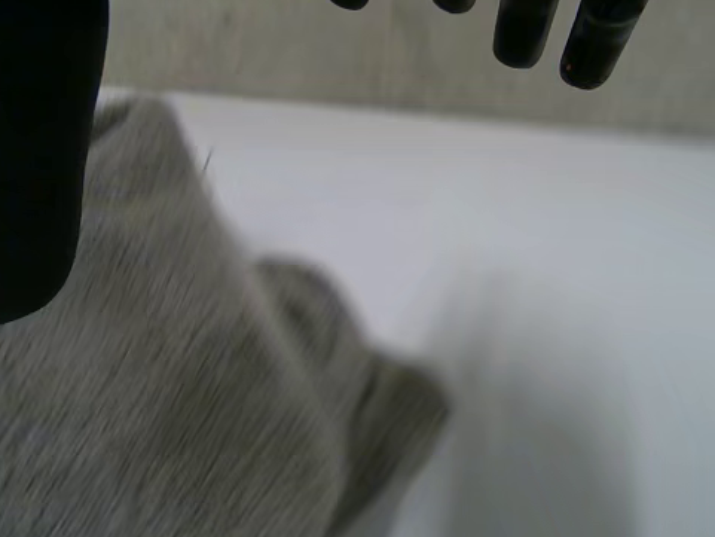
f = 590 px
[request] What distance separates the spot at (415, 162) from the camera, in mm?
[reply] 530
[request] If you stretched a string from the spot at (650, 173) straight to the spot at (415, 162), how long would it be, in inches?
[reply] 7.7
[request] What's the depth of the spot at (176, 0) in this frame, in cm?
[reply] 72.5
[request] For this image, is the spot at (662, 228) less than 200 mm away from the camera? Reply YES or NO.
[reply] NO
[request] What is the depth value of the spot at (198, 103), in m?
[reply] 0.733
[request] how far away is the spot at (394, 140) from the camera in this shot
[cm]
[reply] 58.3
